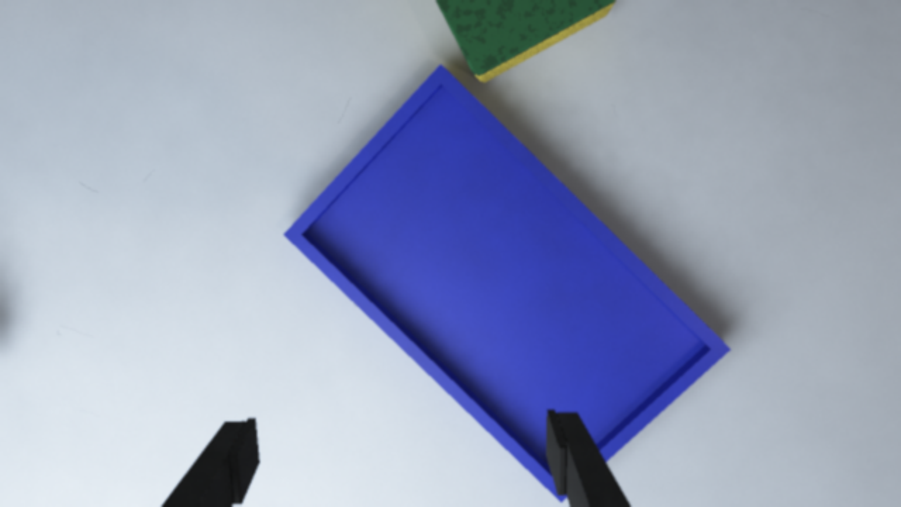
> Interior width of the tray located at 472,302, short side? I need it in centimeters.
~8.8 cm
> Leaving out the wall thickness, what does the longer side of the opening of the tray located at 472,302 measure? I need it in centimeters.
~15.9 cm
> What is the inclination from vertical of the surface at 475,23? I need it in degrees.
~90 deg
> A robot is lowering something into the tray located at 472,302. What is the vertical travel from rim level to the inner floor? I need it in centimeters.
~0.9 cm
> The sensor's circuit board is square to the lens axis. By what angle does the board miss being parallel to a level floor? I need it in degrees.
~10 deg
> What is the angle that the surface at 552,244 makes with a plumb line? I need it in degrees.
~90 deg
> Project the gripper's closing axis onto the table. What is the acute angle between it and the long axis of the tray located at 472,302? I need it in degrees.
~45 deg
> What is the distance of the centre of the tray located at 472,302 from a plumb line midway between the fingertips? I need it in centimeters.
~1.6 cm
